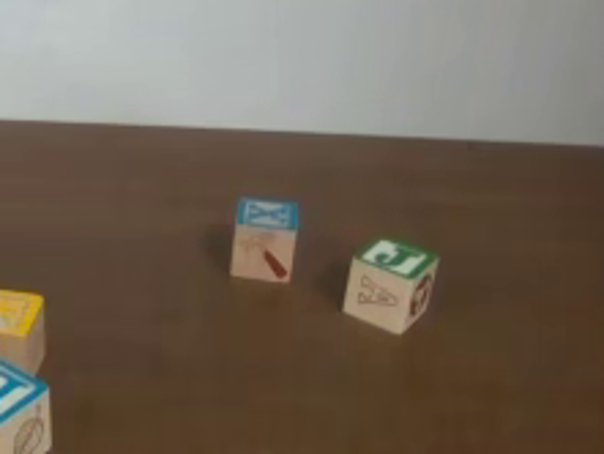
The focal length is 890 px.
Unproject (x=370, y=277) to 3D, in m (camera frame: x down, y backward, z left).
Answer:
(0.024, -0.441, -0.029)

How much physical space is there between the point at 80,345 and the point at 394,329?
5.87 inches

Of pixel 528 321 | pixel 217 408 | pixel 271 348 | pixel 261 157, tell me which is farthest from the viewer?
pixel 261 157

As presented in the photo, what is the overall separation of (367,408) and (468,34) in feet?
1.032

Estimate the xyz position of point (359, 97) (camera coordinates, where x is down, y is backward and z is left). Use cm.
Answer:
(-8.8, -63.3, -3.5)

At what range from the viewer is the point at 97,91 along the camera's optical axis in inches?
23.80

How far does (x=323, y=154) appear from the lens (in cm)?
61.6

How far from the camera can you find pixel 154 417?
0.363 metres

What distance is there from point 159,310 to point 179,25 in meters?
0.237

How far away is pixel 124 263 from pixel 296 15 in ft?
0.737

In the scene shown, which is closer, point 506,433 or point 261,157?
point 506,433

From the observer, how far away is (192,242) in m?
0.491

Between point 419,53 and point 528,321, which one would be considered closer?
point 528,321

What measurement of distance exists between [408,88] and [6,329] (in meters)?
0.365

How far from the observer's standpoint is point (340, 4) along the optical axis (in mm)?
598

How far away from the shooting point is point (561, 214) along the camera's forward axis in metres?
0.577

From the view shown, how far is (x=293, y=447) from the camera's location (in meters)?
0.363

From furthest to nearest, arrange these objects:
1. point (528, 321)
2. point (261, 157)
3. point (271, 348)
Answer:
point (261, 157) → point (528, 321) → point (271, 348)

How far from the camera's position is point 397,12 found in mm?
607

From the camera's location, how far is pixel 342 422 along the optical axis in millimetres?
382

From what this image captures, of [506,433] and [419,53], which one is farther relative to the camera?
[419,53]

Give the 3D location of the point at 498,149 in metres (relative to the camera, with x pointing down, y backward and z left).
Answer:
(-0.053, -0.657, -0.127)

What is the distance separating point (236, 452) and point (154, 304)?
0.348ft
